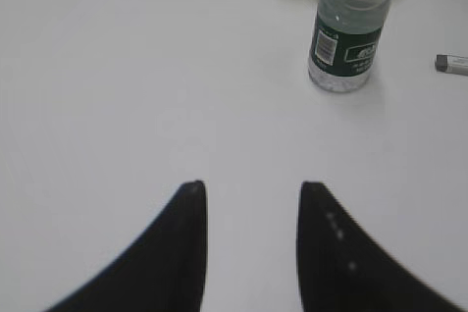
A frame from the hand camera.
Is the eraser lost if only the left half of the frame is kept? yes
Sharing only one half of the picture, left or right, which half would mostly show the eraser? right
